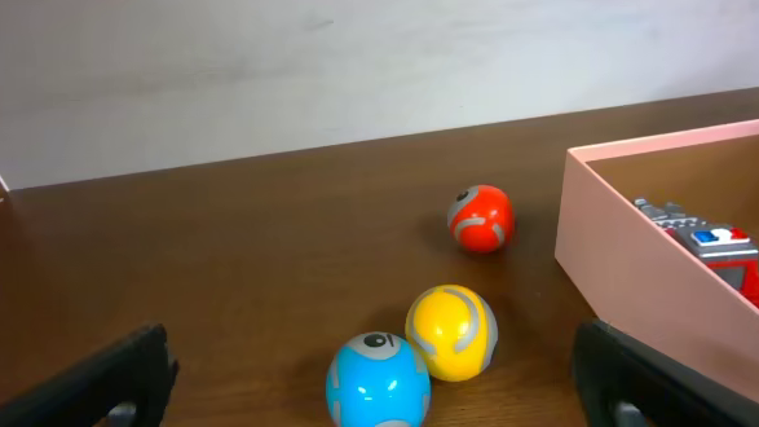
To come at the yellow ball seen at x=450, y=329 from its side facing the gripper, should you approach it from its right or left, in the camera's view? left
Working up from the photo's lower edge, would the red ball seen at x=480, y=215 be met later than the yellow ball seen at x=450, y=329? yes
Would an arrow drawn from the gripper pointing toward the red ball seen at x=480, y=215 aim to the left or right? right
